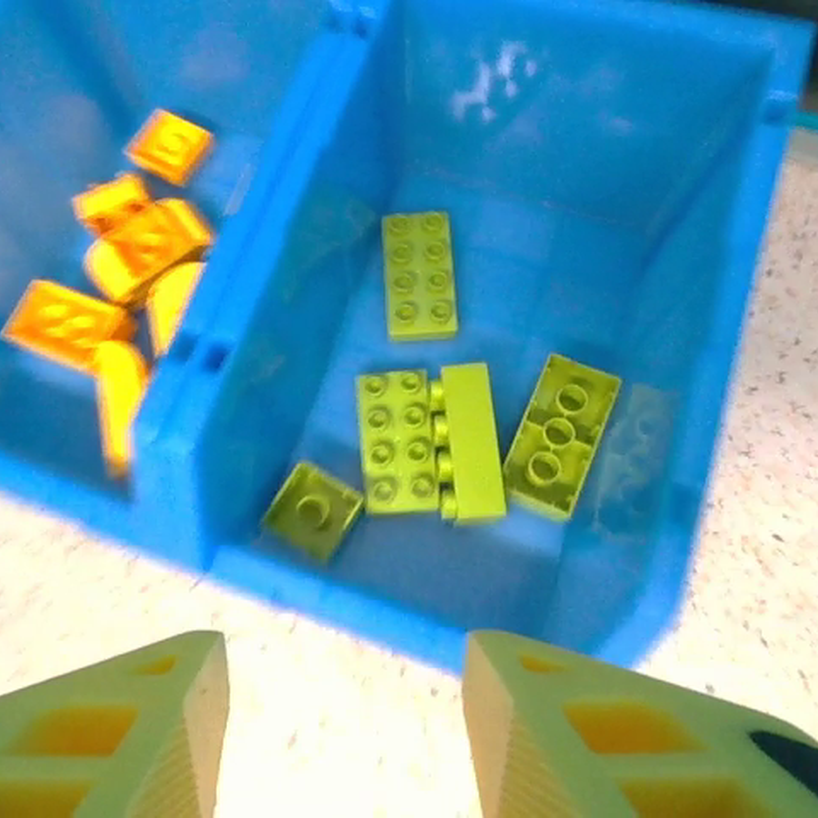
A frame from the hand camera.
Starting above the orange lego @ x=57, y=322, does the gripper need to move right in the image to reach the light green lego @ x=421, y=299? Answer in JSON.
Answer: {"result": "yes"}
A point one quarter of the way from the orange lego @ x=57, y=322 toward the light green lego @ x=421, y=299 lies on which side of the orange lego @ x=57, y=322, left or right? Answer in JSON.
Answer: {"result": "right"}
